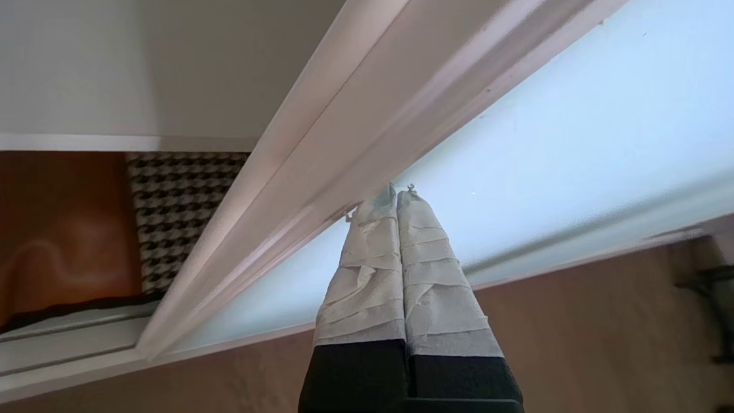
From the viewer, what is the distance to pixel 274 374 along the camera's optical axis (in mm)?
746

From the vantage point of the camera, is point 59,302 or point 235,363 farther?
point 235,363

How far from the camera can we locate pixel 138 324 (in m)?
0.605

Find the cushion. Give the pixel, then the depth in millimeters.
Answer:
(50, 237), 481 millimeters

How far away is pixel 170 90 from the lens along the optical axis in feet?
0.871

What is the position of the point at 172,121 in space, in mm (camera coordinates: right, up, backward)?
(-120, 52, -258)

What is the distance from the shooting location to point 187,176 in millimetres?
589

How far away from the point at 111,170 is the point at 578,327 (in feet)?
4.270

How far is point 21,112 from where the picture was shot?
21.5 cm

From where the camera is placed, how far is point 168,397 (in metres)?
0.644

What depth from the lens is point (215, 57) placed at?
29.4 centimetres

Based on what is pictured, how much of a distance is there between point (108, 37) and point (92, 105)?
53 mm

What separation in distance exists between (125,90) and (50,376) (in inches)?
18.89

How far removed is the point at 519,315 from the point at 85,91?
3.778 ft

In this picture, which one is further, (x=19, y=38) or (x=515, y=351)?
(x=515, y=351)

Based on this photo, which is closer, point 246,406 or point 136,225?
point 136,225

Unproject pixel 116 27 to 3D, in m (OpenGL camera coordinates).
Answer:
(-0.159, 0.114, -0.265)

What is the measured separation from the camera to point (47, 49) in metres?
0.236
